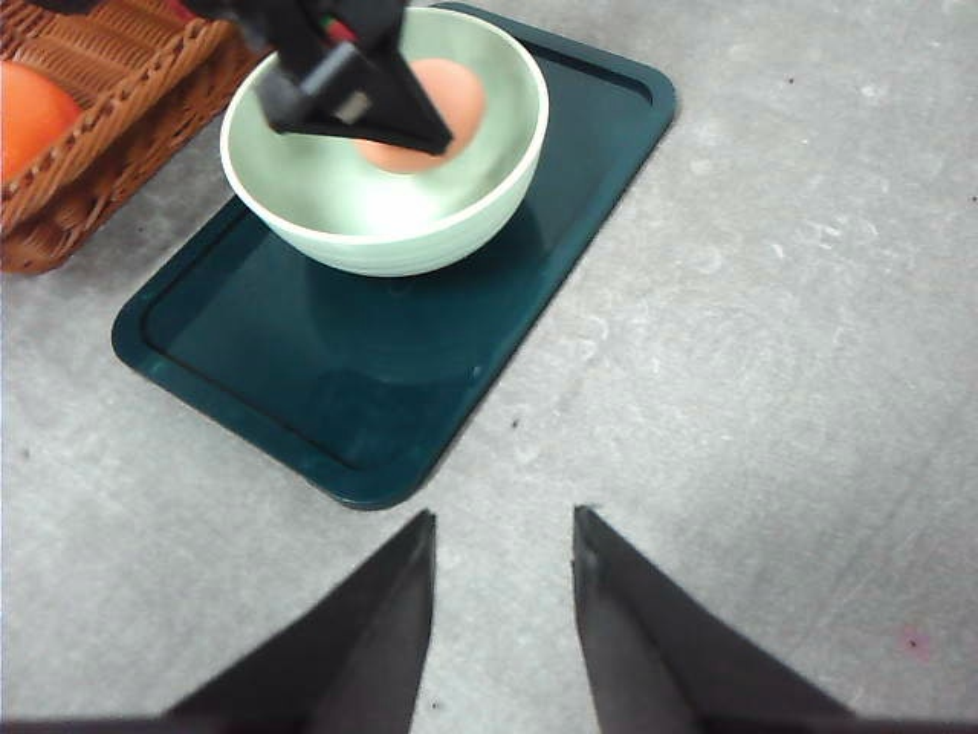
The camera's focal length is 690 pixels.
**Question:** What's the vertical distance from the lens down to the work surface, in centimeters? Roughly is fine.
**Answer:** 26cm

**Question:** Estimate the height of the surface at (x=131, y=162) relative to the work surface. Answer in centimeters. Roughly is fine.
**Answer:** 2cm

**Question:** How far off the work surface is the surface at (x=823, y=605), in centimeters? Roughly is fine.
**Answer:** 0cm

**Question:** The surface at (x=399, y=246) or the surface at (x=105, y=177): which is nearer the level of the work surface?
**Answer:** the surface at (x=105, y=177)

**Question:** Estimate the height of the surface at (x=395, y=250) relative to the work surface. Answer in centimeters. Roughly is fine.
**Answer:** 5cm

